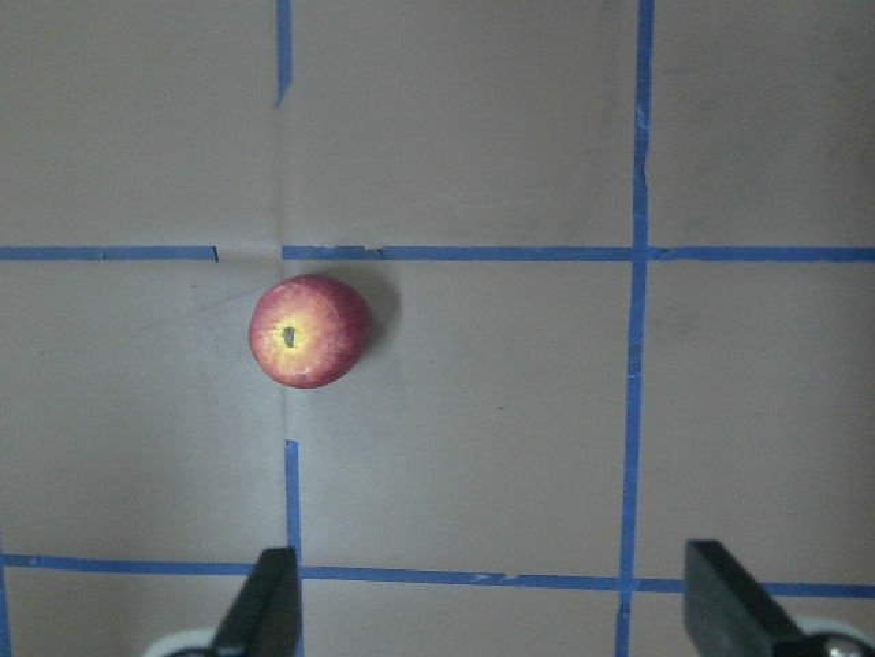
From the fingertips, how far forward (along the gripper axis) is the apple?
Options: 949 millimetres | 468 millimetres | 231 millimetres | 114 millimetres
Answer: 231 millimetres
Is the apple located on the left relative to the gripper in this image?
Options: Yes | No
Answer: Yes
